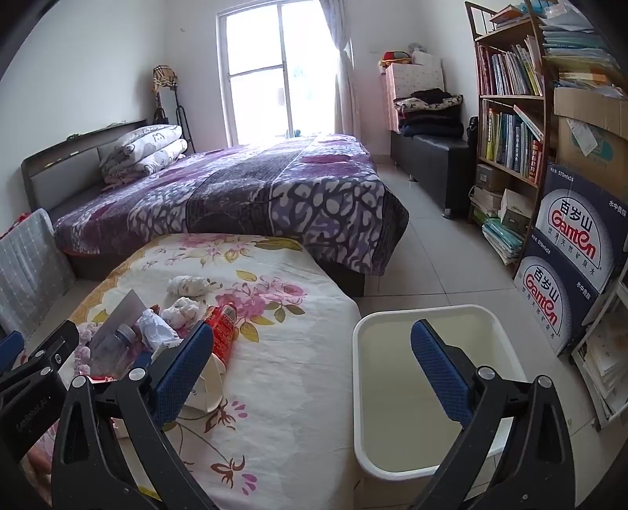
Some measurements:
[request] Check whether the camera can see a purple bed.
[reply] yes
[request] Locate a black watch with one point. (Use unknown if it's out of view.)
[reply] unknown
